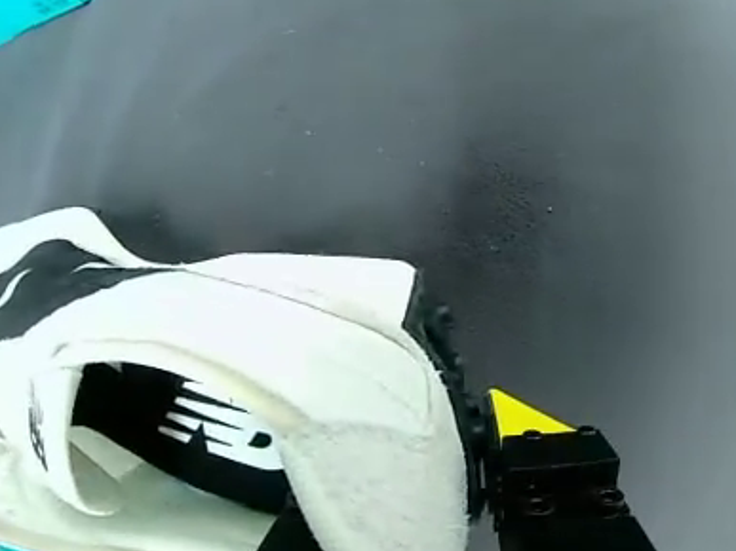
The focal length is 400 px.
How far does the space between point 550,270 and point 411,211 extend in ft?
0.228

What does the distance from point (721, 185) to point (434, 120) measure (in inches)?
6.26

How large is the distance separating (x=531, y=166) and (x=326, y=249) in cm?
10.3

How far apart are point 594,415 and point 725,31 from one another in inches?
9.65

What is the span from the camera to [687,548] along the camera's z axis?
6.44 inches

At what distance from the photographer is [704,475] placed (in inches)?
6.27

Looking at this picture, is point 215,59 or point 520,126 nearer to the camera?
point 520,126

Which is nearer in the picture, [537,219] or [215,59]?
[537,219]

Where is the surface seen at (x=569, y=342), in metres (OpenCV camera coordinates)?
(0.093, 0.034, 0.170)

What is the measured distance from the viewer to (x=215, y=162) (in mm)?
197

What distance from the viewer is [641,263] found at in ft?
0.526

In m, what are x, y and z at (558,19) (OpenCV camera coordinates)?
(0.091, -0.131, 0.158)

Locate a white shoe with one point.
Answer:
[213,382]

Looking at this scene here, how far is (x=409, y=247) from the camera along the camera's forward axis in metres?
0.181

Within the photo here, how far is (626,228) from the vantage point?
0.527 ft

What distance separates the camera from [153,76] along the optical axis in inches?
8.04

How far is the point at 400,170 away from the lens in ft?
0.587
